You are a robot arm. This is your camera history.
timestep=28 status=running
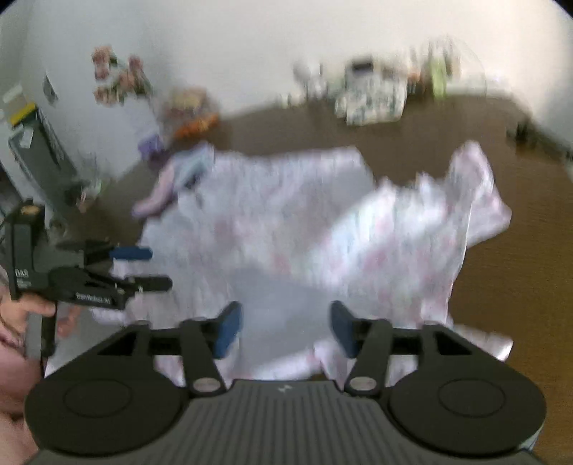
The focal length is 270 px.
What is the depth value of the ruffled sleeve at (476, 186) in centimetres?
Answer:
The camera is separated from the ruffled sleeve at (476, 186) by 24.6 centimetres.
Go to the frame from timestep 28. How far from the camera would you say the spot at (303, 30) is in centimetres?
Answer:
The estimated depth of the spot at (303, 30) from the camera is 59.6 centimetres.
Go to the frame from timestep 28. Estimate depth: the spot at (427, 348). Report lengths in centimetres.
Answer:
The camera is separated from the spot at (427, 348) by 6.8 centimetres.
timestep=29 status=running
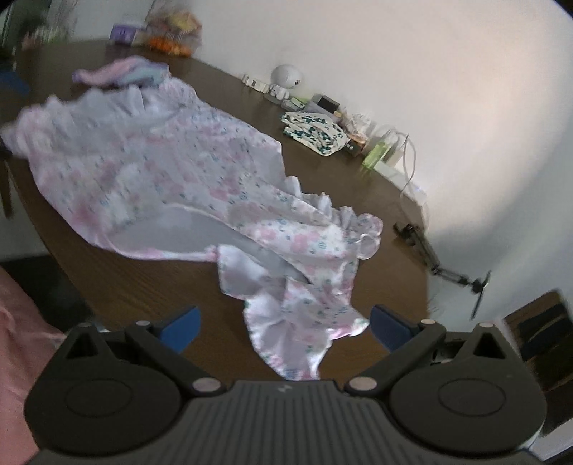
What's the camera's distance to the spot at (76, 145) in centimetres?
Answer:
From the viewpoint of this photo, the spot at (76, 145) is 24.5 centimetres away.
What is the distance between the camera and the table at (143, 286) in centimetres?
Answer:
Along the camera's viewing axis, the table at (143, 286) is 19.3 centimetres out.
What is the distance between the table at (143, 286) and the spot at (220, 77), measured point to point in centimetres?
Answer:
Measured point to point, the table at (143, 286) and the spot at (220, 77) are 79.6 centimetres apart.
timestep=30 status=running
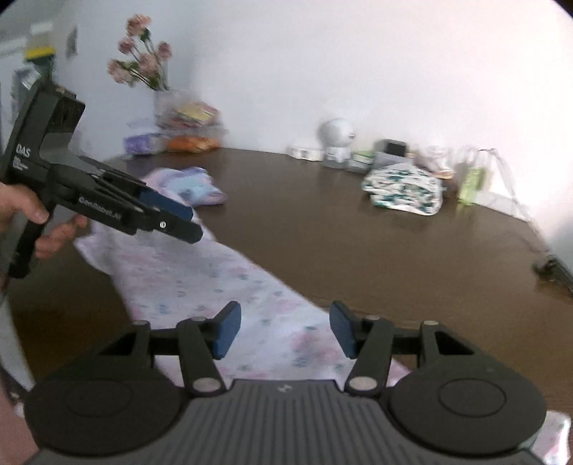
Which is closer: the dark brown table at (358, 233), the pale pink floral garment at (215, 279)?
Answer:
Of the two, the dark brown table at (358, 233) and the pale pink floral garment at (215, 279), the one nearest the camera is the pale pink floral garment.
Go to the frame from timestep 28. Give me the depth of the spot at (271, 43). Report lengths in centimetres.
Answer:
The range from the camera to the spot at (271, 43) is 66.6 centimetres.
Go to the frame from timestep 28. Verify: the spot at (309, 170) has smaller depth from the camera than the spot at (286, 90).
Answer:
yes
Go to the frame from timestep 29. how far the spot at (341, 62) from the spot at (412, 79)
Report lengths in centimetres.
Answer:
The actual distance between the spot at (341, 62) and the spot at (412, 79) is close to 22.4 centimetres.
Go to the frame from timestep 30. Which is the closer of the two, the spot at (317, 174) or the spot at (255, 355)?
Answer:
Of the spot at (317, 174) and the spot at (255, 355), the lower depth value goes to the spot at (255, 355).
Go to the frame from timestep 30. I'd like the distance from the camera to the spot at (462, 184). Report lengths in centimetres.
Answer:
The spot at (462, 184) is at a depth of 52.5 centimetres.
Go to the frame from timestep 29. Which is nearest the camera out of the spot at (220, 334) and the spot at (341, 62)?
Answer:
Looking at the spot at (220, 334) and the spot at (341, 62), what sits nearer the lens is the spot at (220, 334).
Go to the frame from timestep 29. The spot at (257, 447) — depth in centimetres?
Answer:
The distance between the lens and the spot at (257, 447) is 3.7 centimetres.
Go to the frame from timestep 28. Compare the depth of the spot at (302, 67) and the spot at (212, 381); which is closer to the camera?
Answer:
Of the spot at (302, 67) and the spot at (212, 381), nearest the camera position is the spot at (212, 381).
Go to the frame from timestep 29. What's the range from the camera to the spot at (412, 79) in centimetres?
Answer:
In camera coordinates, the spot at (412, 79) has a depth of 61.4 centimetres.
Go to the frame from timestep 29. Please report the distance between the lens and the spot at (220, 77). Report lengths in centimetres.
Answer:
The spot at (220, 77) is at a depth of 73.3 centimetres.
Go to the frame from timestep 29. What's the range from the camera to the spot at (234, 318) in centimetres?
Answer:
Relative to the camera, the spot at (234, 318) sits at a depth of 21.5 centimetres.
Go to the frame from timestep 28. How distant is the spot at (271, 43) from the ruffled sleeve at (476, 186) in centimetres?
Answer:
Straight-line distance, the ruffled sleeve at (476, 186) to the spot at (271, 43): 74.8 centimetres.
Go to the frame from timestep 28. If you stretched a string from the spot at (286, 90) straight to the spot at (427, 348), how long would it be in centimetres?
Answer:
The distance of the spot at (286, 90) from the spot at (427, 348) is about 90.0 centimetres.
